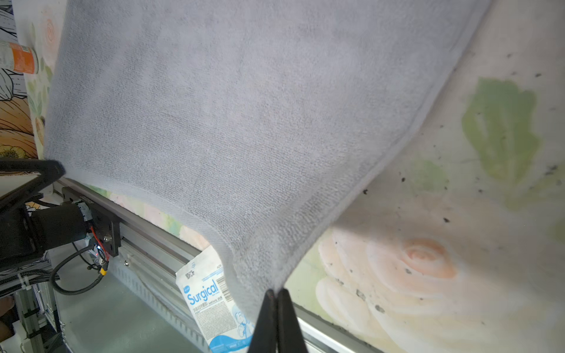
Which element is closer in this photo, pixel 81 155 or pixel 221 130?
pixel 221 130

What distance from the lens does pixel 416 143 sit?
0.12m

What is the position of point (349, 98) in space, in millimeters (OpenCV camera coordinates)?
(47, -53, 127)

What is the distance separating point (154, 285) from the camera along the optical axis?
0.30 metres

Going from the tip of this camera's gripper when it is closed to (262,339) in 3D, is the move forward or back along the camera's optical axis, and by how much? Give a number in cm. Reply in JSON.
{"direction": "back", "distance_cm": 3.1}

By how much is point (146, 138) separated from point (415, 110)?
21.7 centimetres

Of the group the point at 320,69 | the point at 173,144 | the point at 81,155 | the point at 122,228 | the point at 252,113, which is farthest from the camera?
the point at 122,228

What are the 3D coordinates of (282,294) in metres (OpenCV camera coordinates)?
(0.003, 0.044, 0.086)

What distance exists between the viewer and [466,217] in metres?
0.12

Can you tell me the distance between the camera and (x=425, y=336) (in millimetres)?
135

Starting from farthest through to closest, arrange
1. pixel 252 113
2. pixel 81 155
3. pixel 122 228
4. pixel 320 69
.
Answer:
pixel 122 228
pixel 81 155
pixel 252 113
pixel 320 69

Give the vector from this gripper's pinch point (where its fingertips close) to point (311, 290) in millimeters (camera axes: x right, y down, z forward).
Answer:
(31, 34, 78)

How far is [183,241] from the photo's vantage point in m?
0.25

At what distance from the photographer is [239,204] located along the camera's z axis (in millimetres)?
164

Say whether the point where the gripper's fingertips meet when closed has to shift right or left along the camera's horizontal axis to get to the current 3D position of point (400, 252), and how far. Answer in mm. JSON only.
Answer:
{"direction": "right", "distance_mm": 85}

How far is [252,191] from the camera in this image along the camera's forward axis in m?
0.16

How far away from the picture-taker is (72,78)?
7.78 inches

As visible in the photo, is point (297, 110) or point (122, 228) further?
point (122, 228)

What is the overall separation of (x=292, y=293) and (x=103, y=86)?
0.860ft

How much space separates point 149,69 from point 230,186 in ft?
0.43

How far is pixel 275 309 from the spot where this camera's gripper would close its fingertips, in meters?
0.02

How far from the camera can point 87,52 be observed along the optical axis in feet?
0.64

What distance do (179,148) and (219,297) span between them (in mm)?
156

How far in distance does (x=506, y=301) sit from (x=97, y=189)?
50.4cm

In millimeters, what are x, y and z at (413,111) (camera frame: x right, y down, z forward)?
(81, -42, 117)

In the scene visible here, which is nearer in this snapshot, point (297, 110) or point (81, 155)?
point (297, 110)

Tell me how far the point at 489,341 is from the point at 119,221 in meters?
0.44
